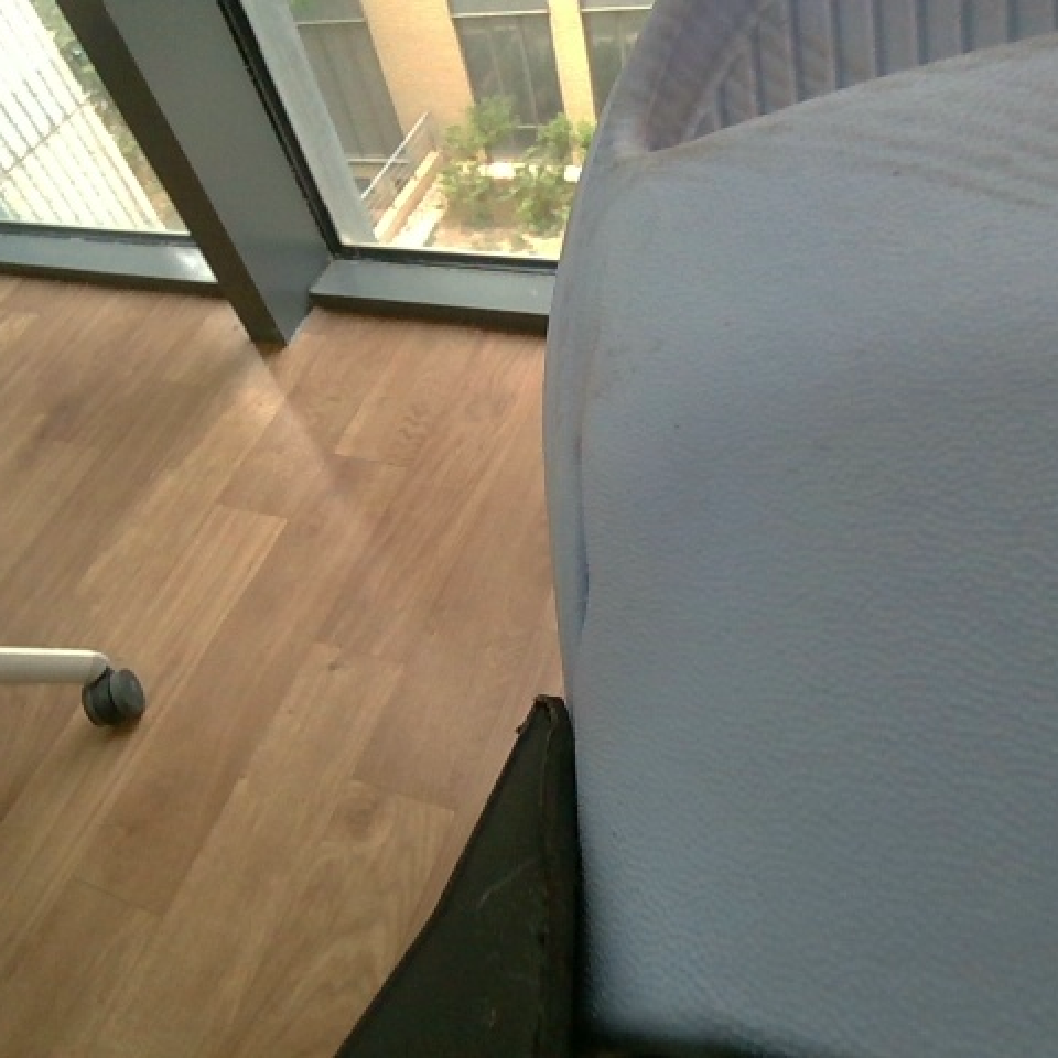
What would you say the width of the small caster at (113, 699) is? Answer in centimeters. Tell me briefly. Side to side, the width of the small caster at (113, 699) is about 5.7 cm.
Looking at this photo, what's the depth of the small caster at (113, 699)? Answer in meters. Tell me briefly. The z-distance from the camera to the small caster at (113, 699) is 0.845 m.
